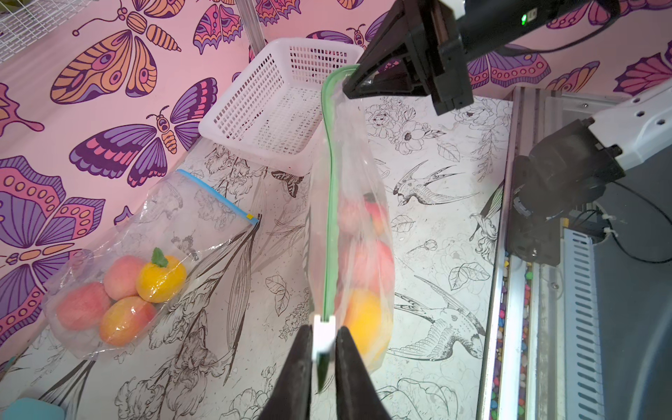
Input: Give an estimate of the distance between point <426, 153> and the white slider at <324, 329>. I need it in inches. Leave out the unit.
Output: 19.7
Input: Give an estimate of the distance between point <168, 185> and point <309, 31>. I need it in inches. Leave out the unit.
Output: 21.5
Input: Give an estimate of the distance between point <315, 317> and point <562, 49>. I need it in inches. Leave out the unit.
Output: 28.1
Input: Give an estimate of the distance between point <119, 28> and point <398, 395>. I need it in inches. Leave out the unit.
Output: 30.0
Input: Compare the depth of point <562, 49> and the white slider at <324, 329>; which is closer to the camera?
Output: white slider at <324, 329>
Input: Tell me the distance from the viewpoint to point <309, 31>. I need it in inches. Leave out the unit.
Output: 26.4
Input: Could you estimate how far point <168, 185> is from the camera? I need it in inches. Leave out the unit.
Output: 22.3
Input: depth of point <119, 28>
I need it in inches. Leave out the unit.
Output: 17.8
